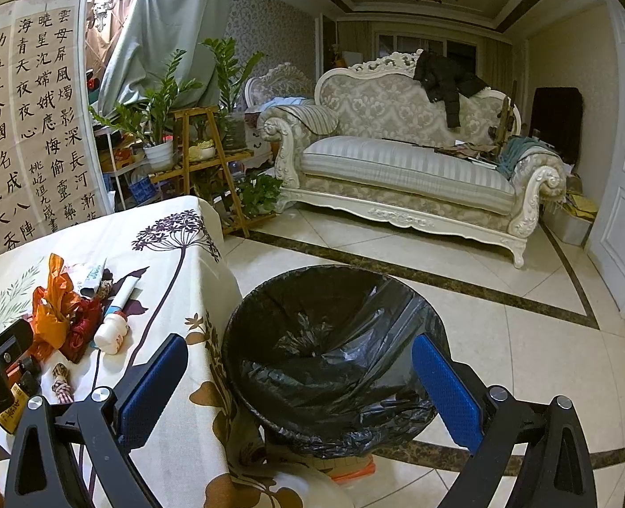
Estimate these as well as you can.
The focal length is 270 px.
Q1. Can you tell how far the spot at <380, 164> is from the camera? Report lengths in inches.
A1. Roughly 54.7in.

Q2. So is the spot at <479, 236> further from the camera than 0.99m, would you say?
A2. Yes.

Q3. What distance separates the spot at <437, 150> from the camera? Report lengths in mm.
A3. Roughly 1467mm.

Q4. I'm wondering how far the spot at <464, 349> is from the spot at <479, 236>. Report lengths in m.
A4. Roughly 0.754m.

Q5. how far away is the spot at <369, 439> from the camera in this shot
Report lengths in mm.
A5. Roughly 191mm.

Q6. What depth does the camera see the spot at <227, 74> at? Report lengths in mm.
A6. Roughly 1105mm.

